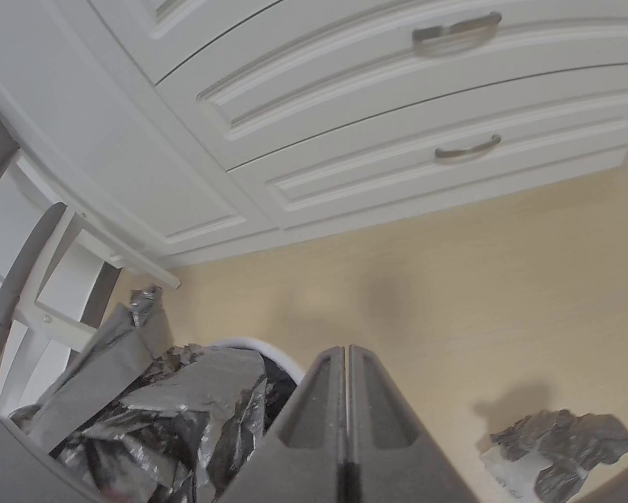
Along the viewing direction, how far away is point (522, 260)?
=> 357 millimetres
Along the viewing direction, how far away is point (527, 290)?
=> 333 millimetres
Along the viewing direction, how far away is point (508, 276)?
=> 361 millimetres
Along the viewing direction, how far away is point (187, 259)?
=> 761 millimetres
